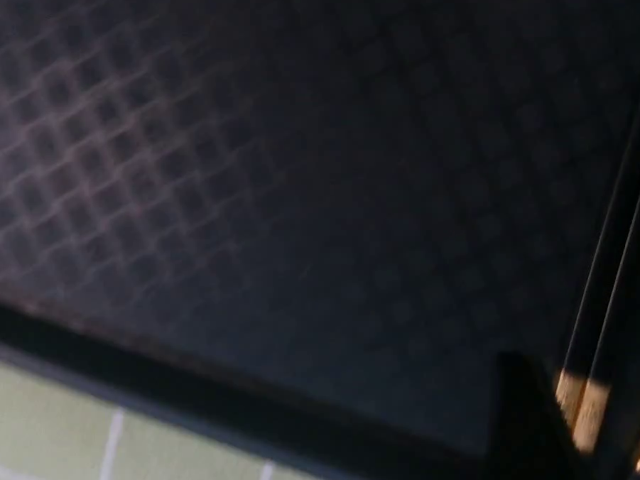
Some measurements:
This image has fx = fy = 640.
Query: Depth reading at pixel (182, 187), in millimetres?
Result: 184
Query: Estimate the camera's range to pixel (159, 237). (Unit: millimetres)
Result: 188
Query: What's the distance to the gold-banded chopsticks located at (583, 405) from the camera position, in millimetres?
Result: 180
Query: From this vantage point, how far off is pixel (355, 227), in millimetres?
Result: 180
